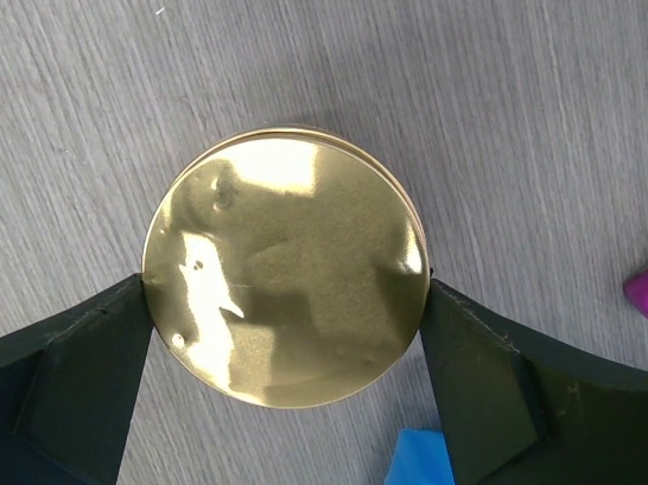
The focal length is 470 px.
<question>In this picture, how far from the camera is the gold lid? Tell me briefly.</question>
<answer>That's 13.0 centimeters.</answer>
